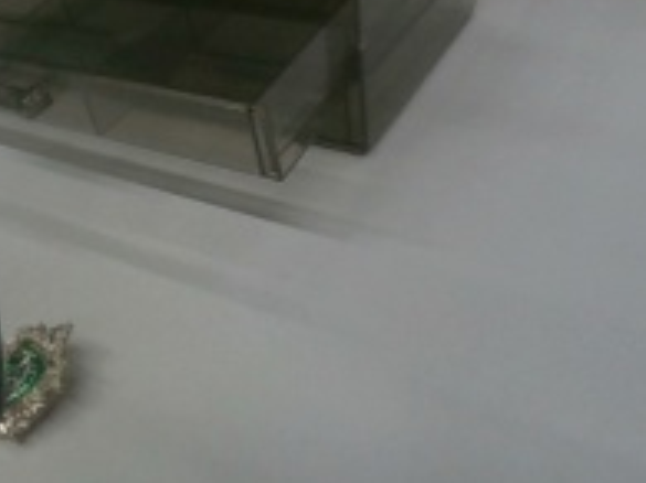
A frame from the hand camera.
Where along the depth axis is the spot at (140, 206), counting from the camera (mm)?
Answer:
290 mm.
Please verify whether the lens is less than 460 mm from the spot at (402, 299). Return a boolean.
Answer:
True
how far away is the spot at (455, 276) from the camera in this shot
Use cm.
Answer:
24.8 cm.
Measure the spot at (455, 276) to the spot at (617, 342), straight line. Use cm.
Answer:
5.4 cm.
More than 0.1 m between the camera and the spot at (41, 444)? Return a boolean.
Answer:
True
